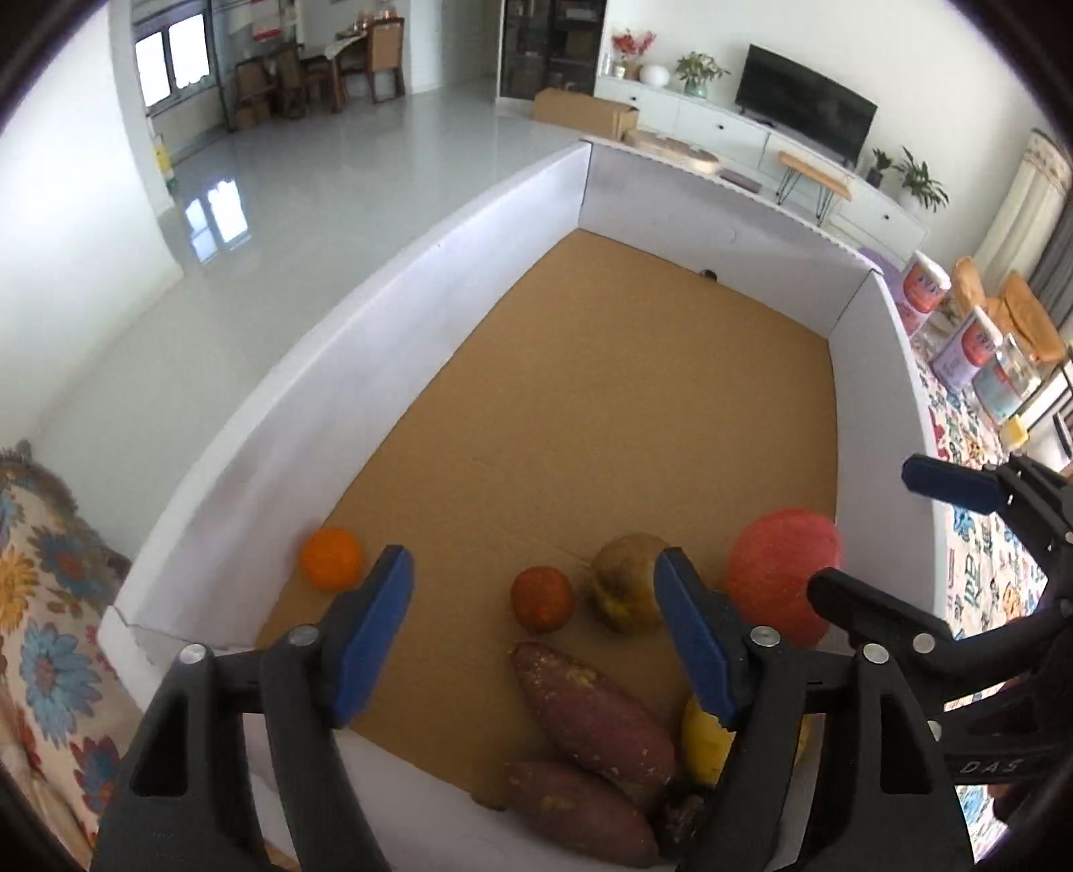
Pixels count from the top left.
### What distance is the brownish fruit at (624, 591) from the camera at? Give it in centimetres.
The brownish fruit at (624, 591) sits about 16 cm away.

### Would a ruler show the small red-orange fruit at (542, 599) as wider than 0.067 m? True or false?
false

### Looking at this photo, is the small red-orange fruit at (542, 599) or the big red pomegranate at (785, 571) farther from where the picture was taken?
The small red-orange fruit sits farther back.

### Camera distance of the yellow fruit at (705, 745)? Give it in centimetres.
Looks like 13 cm.

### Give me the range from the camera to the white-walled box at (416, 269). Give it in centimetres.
Somewhere near 18 cm.

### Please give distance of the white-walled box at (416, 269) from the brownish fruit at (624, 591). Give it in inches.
approx 7 in

